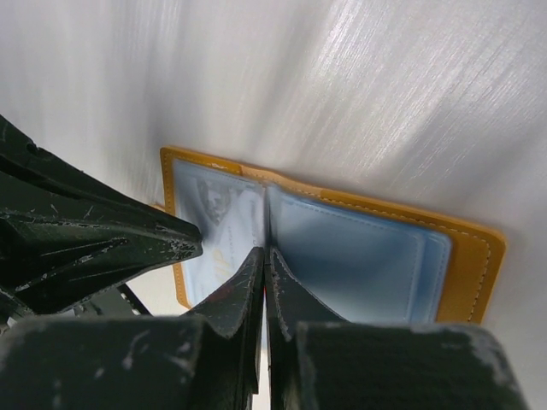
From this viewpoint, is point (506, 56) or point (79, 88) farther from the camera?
point (79, 88)

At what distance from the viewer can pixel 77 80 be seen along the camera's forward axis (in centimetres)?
21.0

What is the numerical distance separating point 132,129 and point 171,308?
0.126m

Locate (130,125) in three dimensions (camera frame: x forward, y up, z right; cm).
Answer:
(19.0, 4.7, -8.1)

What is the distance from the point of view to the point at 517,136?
8.3cm

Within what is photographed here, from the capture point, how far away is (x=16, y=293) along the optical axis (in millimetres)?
136

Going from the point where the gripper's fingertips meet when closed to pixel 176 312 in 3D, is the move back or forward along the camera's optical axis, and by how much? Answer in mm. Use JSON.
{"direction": "forward", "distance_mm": 85}

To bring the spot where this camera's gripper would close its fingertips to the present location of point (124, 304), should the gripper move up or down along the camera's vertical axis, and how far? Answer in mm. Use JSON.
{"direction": "down", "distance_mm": 63}

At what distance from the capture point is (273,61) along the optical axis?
4.67 inches

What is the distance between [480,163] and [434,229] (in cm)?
2.3

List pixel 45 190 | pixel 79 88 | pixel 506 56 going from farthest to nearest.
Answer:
pixel 79 88 > pixel 45 190 > pixel 506 56

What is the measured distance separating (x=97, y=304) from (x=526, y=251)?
1.126ft

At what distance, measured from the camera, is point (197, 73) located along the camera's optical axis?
0.472ft

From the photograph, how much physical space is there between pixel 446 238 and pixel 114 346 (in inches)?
3.73

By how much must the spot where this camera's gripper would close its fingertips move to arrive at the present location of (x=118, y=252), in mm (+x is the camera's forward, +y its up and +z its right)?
(3, 0, -67)

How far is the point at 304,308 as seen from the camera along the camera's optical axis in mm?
82

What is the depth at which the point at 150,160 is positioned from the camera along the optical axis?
188 millimetres

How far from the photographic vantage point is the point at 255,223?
14.5cm

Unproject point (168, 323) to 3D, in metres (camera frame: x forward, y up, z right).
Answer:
(0.034, -0.012, -0.011)

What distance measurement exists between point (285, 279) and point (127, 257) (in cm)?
8.9

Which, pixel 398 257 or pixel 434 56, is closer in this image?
pixel 434 56

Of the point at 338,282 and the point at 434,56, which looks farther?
the point at 338,282

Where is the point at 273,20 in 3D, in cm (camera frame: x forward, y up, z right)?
(11.3, 6.4, 0.0)

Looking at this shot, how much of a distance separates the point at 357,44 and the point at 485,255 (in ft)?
0.236

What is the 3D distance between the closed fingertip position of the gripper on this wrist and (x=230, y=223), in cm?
2.2

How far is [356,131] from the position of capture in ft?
0.356

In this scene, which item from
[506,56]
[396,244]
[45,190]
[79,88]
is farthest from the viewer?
[79,88]
